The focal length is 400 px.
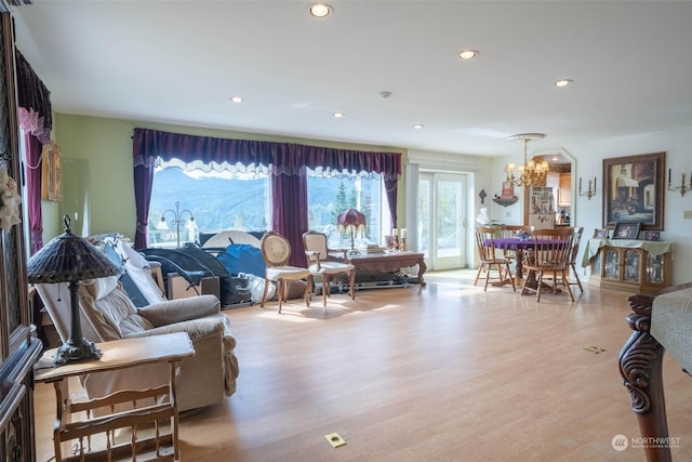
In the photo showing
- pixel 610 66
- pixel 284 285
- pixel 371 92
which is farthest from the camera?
pixel 284 285

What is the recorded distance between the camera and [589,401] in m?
2.37

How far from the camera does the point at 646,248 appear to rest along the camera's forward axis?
5383mm

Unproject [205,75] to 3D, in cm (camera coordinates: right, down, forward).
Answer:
(-112, -125, 318)

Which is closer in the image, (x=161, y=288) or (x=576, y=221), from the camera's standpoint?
(x=161, y=288)

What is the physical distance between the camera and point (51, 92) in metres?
3.62

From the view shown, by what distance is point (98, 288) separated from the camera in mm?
2100

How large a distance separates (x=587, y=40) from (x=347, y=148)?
4.09m

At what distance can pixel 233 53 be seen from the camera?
9.00 ft

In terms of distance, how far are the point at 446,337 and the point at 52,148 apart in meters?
3.97

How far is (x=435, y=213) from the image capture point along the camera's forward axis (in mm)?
7566

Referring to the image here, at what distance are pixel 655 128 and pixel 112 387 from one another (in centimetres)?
652

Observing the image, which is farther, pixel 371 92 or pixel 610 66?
pixel 371 92

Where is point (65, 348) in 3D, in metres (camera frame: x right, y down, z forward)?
(-1.19, 0.50, 1.69)

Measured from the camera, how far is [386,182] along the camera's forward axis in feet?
21.8

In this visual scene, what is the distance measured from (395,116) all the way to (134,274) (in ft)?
10.3

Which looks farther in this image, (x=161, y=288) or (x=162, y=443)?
(x=161, y=288)

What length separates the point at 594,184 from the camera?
6266 mm

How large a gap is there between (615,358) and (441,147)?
14.7 feet

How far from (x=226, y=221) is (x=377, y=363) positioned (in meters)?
3.34

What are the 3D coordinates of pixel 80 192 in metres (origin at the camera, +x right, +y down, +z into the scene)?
(-2.89, -0.42, 4.33)

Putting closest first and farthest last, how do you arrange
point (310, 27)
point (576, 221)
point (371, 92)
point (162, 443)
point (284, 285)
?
point (162, 443) → point (310, 27) → point (371, 92) → point (284, 285) → point (576, 221)

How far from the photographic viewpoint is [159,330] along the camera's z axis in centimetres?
214
